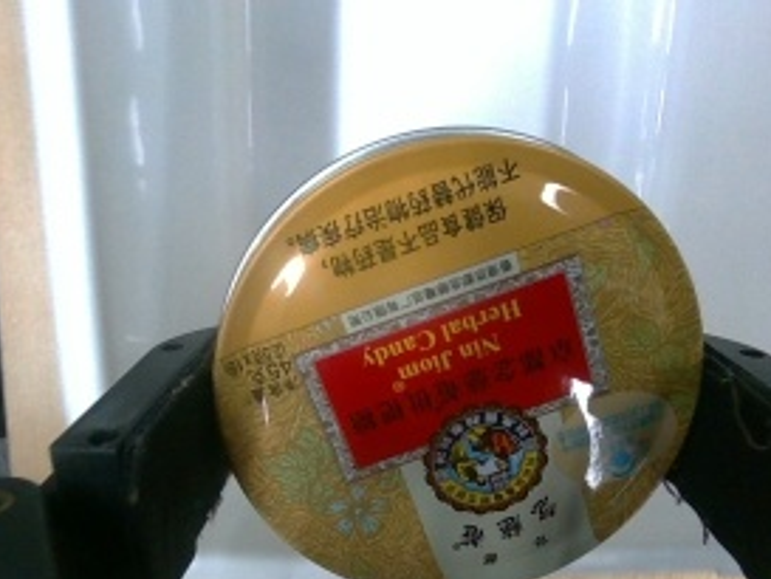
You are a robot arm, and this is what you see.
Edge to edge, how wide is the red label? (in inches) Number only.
0.5
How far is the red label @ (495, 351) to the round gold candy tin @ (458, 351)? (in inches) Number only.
0.2
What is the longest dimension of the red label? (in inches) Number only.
1.3
